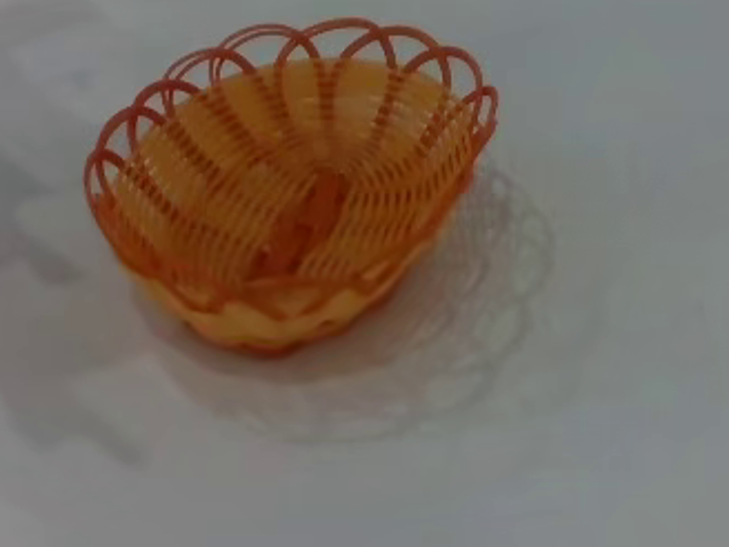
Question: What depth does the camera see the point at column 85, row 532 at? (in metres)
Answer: 0.356

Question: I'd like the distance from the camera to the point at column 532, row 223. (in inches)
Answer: 19.0

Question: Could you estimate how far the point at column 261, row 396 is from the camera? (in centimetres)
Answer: 40.2

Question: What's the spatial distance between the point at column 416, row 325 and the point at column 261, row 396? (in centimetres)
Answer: 6.0

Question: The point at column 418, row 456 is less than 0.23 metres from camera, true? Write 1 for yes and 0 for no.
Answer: 0

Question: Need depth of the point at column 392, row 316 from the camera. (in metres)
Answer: 0.435

